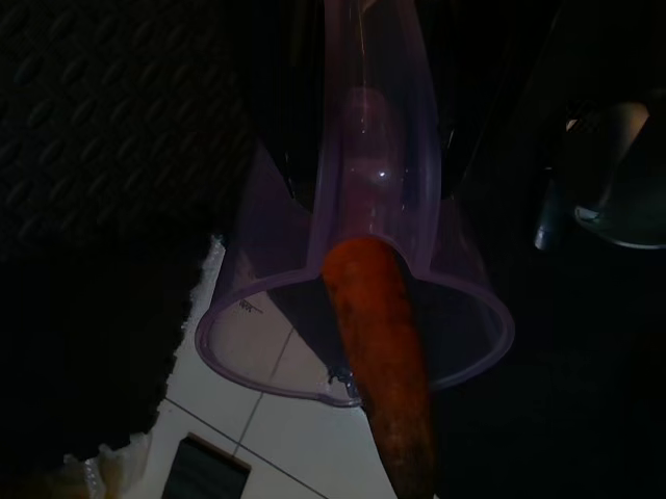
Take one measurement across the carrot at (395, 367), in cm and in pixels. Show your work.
True size ≈ 1.3 cm
Opposite edges: (355, 380), (424, 359)
Apparent size = √((424 - 355)² + (380 - 359)²) = 72 px
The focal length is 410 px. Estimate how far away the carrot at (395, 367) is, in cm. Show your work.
Distance from the camera = focal length × true size / apparent size = 410 × 1.3 / 72 = 7.4 cm
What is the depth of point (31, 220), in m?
0.393
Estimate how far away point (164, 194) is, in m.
0.482
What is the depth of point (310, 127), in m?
0.072
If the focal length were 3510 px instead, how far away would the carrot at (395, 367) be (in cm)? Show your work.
Distance from the camera = focal length × true size / apparent size = 3510 × 1.3 / 72 = 63.4 cm
